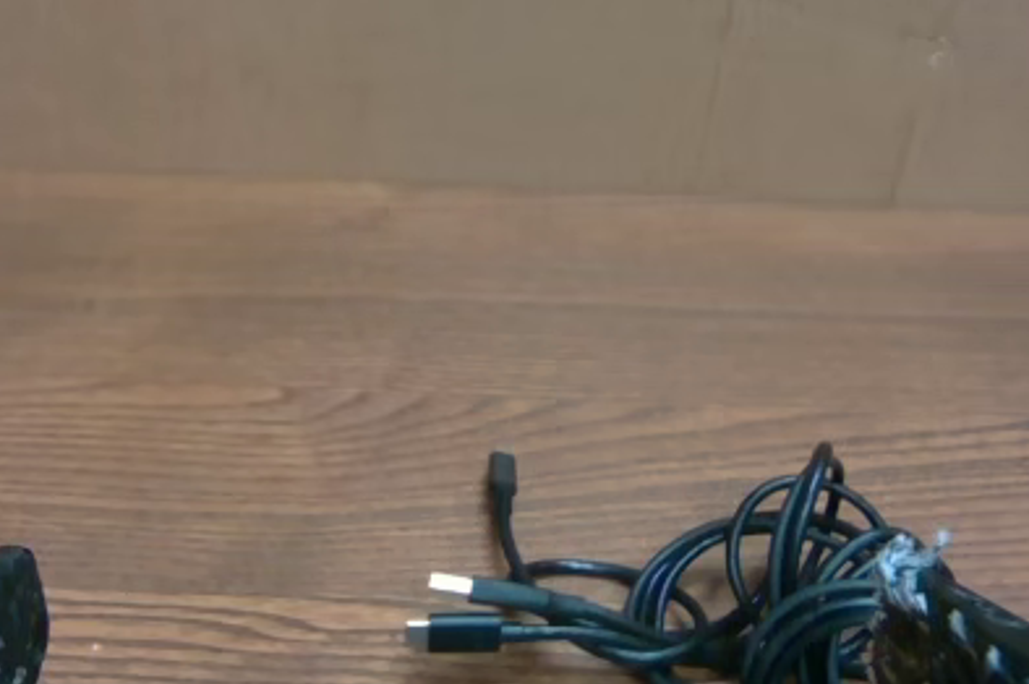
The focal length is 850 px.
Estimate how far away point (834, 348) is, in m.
0.450
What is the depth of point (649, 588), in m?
0.292
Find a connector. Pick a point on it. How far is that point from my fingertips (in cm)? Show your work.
Where the fingertips would meet: pixel (467, 598), depth: about 9.5 cm
Connector: pixel (463, 633), depth: about 25.4 cm
Forward = object depth - fingertip depth = 25.4 - 9.5 = 15.9 cm
Right of the fingertips: about -0.3 cm
Down from the fingertips: about 6.7 cm
Straight-line distance = sqrt(forward^2 + right^2 + down^2) = sqrt(15.9^2 + (-0.3)^2 + 6.7^2) = 17.3 cm
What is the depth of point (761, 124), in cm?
59.7
